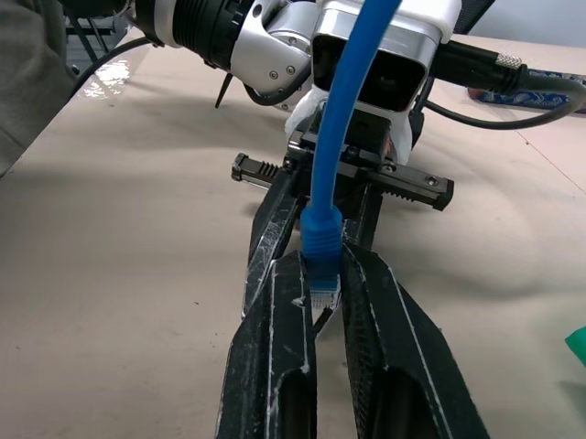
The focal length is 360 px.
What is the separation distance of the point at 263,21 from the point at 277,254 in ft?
0.488

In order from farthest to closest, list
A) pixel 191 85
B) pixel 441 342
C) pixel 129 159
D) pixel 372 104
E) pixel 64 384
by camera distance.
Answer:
pixel 191 85 → pixel 129 159 → pixel 372 104 → pixel 64 384 → pixel 441 342

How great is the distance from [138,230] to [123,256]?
18mm

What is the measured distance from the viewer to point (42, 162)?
0.211m

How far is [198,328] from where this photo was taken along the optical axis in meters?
0.140

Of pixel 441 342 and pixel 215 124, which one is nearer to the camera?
pixel 441 342

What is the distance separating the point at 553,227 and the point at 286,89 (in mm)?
184

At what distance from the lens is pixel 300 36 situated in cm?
20.5

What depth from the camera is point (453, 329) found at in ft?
0.501

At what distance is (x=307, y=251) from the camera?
8.9 cm

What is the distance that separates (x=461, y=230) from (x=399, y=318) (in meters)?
0.158

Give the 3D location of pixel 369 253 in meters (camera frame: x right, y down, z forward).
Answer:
(0.019, 0.008, 0.085)

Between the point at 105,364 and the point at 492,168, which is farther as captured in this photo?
the point at 492,168

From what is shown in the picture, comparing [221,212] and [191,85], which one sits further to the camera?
[191,85]

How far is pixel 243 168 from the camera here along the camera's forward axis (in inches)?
7.10

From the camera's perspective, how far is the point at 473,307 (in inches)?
6.41

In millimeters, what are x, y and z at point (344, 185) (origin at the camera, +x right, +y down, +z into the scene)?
(25, -15, 159)

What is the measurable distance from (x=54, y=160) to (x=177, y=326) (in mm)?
144

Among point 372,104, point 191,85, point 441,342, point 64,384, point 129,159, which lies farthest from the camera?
point 191,85

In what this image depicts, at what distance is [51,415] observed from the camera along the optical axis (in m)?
0.112

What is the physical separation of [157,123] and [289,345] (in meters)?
0.231

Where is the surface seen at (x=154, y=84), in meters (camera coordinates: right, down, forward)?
(-0.112, -0.113, 0.301)

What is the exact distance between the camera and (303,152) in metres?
0.150
